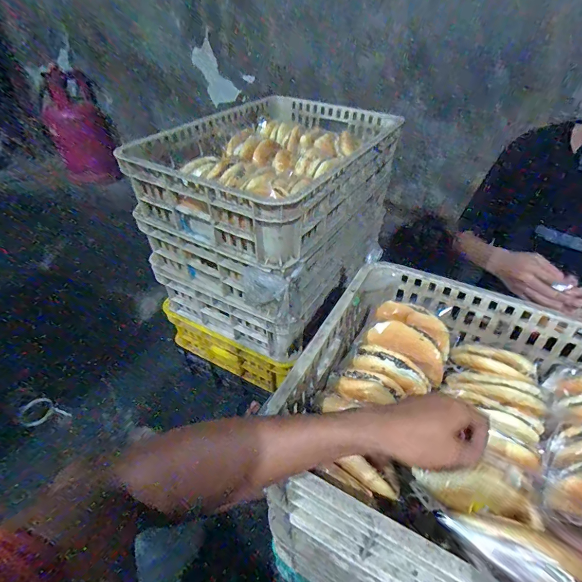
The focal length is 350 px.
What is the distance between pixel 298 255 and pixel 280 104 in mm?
613

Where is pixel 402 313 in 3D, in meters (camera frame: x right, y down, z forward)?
(0.200, 0.040, 0.629)

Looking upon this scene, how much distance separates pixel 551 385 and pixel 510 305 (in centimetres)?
14.4

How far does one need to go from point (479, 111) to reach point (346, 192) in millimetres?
922

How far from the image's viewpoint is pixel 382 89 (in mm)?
1404

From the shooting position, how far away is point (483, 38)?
3.908 ft

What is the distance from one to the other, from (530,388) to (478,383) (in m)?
0.076

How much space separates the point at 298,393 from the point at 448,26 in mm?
1374

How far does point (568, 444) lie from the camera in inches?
18.92

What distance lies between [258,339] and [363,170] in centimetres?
44.4

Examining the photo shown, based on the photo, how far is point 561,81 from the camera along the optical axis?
3.672ft

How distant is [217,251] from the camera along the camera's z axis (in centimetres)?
67.0

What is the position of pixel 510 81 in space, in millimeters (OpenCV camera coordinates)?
(762, -726, 1214)

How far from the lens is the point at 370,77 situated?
1.405m

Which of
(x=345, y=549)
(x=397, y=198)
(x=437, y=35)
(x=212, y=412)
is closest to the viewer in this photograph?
(x=345, y=549)

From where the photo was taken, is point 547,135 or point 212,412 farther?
point 212,412

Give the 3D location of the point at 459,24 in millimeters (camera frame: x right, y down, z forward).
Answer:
(567, -898, 1181)

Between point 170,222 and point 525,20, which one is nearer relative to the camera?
point 170,222

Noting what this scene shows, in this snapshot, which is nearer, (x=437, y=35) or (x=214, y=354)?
(x=214, y=354)

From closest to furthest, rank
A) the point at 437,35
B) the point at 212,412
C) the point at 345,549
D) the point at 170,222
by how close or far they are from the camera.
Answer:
the point at 345,549, the point at 170,222, the point at 212,412, the point at 437,35

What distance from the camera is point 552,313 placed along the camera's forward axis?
546mm

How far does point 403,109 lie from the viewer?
1400mm

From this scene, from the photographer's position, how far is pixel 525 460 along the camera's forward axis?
0.446 meters
